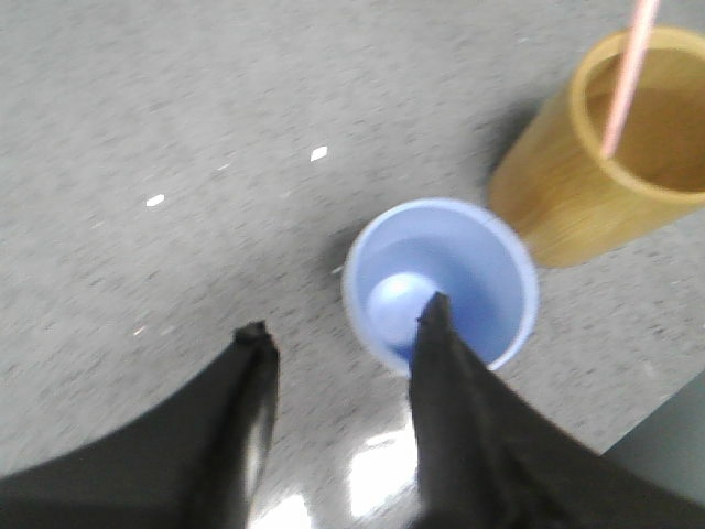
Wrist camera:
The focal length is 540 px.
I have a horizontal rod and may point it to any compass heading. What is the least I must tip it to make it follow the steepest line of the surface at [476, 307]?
approximately 77°

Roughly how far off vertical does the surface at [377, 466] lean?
approximately 90°

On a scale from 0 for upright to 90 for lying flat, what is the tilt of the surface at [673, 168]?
approximately 3°

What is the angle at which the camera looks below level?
approximately 78°

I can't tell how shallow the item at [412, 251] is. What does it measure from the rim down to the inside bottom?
approximately 0.100 meters

